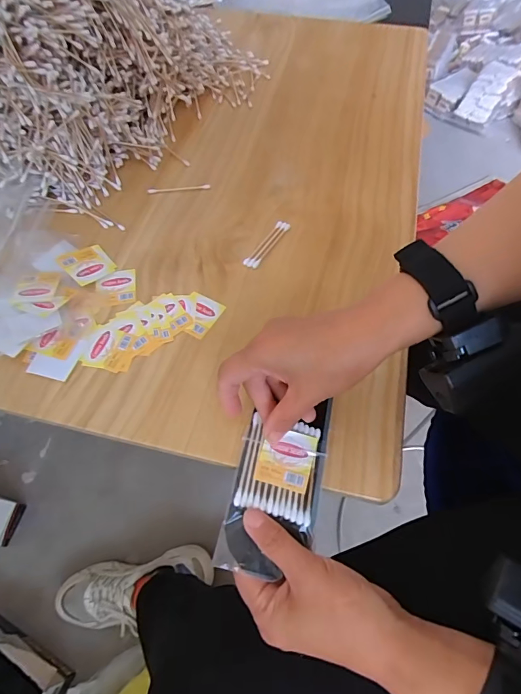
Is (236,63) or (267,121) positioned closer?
(267,121)

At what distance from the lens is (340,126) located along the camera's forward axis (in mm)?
546

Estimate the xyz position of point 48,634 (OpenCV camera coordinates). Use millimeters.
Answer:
(-370, 501, 705)

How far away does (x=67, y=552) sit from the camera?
2.561 feet

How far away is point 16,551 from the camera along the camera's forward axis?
0.78 metres

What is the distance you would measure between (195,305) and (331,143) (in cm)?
30.4

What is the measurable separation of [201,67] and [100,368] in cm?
48.1

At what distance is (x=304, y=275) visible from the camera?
0.40 metres

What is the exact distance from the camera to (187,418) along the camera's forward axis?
328 mm

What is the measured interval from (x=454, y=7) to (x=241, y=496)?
237.9 centimetres

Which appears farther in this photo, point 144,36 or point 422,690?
point 144,36

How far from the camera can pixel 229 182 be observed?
48.7cm

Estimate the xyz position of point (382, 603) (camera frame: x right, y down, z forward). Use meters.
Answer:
(0.070, 0.149, 0.234)

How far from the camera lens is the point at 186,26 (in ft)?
1.78

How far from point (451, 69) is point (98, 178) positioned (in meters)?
1.73

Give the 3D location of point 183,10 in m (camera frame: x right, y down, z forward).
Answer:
(-0.103, -0.450, 0.540)

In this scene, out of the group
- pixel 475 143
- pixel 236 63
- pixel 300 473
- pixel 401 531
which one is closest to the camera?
pixel 300 473

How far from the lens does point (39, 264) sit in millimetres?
418

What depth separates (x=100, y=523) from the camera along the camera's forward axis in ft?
2.67

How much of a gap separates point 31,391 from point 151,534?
1.788 feet

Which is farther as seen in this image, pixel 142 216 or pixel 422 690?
pixel 142 216

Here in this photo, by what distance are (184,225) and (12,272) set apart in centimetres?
18.0

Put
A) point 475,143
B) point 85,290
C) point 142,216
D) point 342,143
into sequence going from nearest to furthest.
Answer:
1. point 85,290
2. point 142,216
3. point 342,143
4. point 475,143
